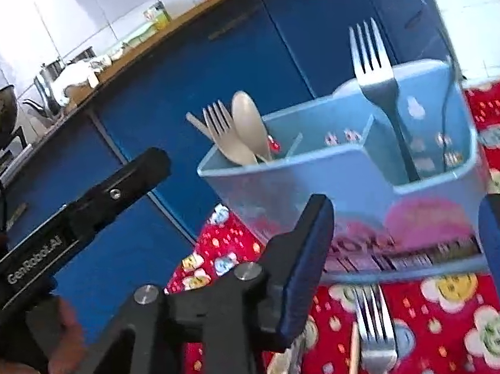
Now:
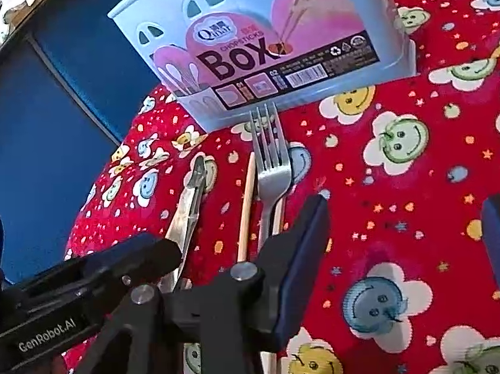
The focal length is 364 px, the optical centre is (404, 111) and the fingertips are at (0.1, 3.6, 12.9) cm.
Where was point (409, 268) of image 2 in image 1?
out of view
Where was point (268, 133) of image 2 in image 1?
[370, 307]
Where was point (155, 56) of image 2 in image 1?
[250, 219]
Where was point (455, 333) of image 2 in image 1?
out of view
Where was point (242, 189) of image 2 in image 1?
[347, 356]
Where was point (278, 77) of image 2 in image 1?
[382, 260]
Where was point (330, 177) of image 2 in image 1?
[433, 359]
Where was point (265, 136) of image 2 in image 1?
[368, 309]
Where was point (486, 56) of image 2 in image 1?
out of view
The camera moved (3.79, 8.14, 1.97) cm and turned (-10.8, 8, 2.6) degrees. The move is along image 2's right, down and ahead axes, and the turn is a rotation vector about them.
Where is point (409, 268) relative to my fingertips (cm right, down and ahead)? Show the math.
Match in image 1: out of view, so can't triangulate
Depth ≈ 14.3 cm
Right of the camera ≈ 0.2 cm
Down from the camera ≈ 6.7 cm
Offset = (right, down, depth) − fingertips = (0.2, 6.7, 14.3) − (0.1, 3.6, 12.9) = (0.1, 3.1, 1.4) cm
Between the fingers? no
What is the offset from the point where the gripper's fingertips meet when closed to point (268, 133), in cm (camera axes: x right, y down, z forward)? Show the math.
Match in image 1: (370, 307)
Lens distortion: too large to triangulate
Depth ≈ 22.9 cm
Right of the camera ≈ -9.1 cm
Down from the camera ≈ 1.5 cm
Offset = (right, down, depth) − fingertips = (-9.1, 1.5, 22.9) − (0.1, 3.6, 12.9) = (-9.2, -2.1, 10.0) cm
Between the fingers? no
